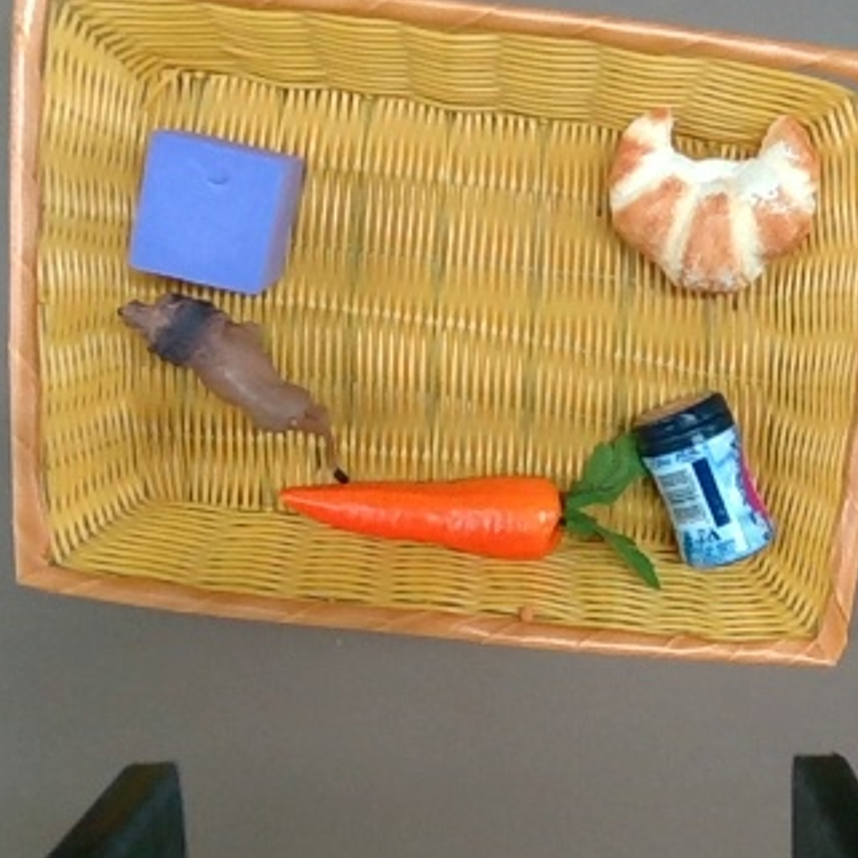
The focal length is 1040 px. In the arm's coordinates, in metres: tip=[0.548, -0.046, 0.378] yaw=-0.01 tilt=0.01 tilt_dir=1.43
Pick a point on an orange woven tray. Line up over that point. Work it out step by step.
Orange woven tray: pixel (461, 306)
Spot straight below the gripper: (530, 437)
Gap right in the image ≈ -0.035 m
Gap up in the image ≈ 0.069 m
Image right, in the arm's axes = (cos(yaw), sin(yaw)) = (cos(-0.01), sin(-0.01)) = (1.000, -0.010)
Image up, in the arm's axes = (-sin(yaw), cos(yaw)) = (0.010, 1.000)
Move = gap right * image right + gap up * image up = -0.035 * (1.000, -0.010) + 0.069 * (0.010, 1.000) = (-0.034, 0.069) m
Target = tip + move = (0.548, -0.046) + (-0.034, 0.069) = (0.514, 0.023) m
Length of the move = sqrt((-0.034)^2 + 0.069^2) = 0.077 m
Lined up before the move (within 0.02 m)? 0.077 >= 0.02, so no
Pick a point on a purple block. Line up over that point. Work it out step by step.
Purple block: pixel (217, 204)
Spot straight below the gripper: (530, 437)
Gap right in the image ≈ -0.136 m
Gap up in the image ≈ 0.116 m
Image right, in the arm's axes = (cos(yaw), sin(yaw)) = (cos(-0.01), sin(-0.01)) = (1.000, -0.010)
Image up, in the arm's axes = (-sin(yaw), cos(yaw)) = (0.010, 1.000)
Move = gap right * image right + gap up * image up = -0.136 * (1.000, -0.010) + 0.116 * (0.010, 1.000) = (-0.135, 0.117) m
Target = tip + move = (0.548, -0.046) + (-0.135, 0.117) = (0.413, 0.071) m
Length of the move = sqrt((-0.135)^2 + 0.117^2) = 0.179 m
Lined up before the move (within 0.02 m)? 0.179 >= 0.02, so no
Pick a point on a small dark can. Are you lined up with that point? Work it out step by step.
Small dark can: pixel (688, 439)
Spot straight below the gripper: (530, 437)
Gap right in the image ≈ 0.076 m
Gap up in the image ≈ 0.005 m
Image right, in the arm's axes = (cos(yaw), sin(yaw)) = (cos(-0.01), sin(-0.01)) = (1.000, -0.010)
Image up, in the arm's axes = (-sin(yaw), cos(yaw)) = (0.010, 1.000)
Move = gap right * image right + gap up * image up = 0.076 * (1.000, -0.010) + 0.005 * (0.010, 1.000) = (0.076, 0.004) m
Target = tip + move = (0.548, -0.046) + (0.076, 0.004) = (0.624, -0.042) m
Length of the move = sqrt(0.076^2 + 0.004^2) = 0.076 m
Lined up (within 0.02 m)? 0.076 >= 0.02, so no
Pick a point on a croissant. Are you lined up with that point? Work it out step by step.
Croissant: pixel (709, 220)
Spot straight below the gripper: (530, 437)
Gap right in the image ≈ 0.085 m
Gap up in the image ≈ 0.108 m
Image right, in the arm's axes = (cos(yaw), sin(yaw)) = (cos(-0.01), sin(-0.01)) = (1.000, -0.010)
Image up, in the arm's axes = (-sin(yaw), cos(yaw)) = (0.010, 1.000)
Move = gap right * image right + gap up * image up = 0.085 * (1.000, -0.010) + 0.108 * (0.010, 1.000) = (0.086, 0.107) m
Target = tip + move = (0.548, -0.046) + (0.086, 0.107) = (0.634, 0.061) m
Length of the move = sqrt(0.086^2 + 0.107^2) = 0.137 m
Lined up (within 0.02 m)? 0.137 >= 0.02, so no
